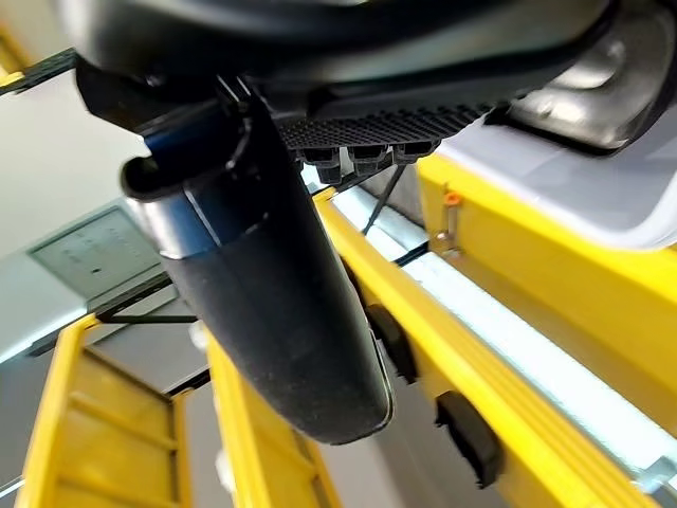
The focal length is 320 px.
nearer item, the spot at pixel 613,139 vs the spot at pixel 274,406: spot at pixel 274,406
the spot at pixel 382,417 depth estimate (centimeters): 7.2
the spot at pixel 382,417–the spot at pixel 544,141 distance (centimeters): 41.2
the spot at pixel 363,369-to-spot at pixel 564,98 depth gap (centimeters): 25.1
